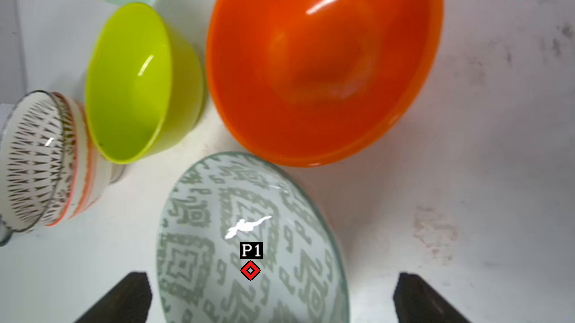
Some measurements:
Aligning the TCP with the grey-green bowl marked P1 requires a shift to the left.
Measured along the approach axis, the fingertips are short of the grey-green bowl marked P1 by 67 mm.
